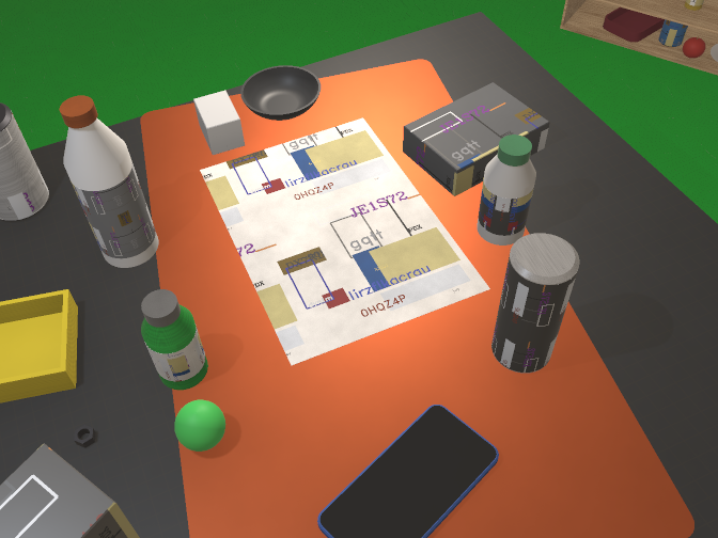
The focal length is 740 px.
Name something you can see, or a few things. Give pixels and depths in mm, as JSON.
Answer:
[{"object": "bowl", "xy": [281, 92], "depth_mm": 945}, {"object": "bottle", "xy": [173, 341], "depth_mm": 616}, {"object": "box", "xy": [219, 122], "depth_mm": 852}]

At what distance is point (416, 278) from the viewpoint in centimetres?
74.8

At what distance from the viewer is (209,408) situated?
0.613 meters

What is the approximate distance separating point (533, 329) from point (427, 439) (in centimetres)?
12.6

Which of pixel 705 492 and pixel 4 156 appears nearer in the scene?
pixel 705 492

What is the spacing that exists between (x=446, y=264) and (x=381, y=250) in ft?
0.221

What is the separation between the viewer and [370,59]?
3.256ft

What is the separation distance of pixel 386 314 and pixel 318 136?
278mm

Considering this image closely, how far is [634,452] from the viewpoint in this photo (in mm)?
625

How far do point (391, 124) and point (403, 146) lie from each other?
54 millimetres

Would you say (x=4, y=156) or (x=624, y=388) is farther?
(x=4, y=156)

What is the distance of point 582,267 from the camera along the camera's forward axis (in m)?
0.753

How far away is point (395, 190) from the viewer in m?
0.830

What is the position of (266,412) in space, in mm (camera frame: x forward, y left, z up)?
(654, 82, -127)

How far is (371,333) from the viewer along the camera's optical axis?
0.706 m

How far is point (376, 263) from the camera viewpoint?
0.762 m

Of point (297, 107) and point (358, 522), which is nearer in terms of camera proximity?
point (358, 522)

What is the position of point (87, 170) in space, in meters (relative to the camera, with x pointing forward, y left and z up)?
(0.664, 0.247, 0.090)
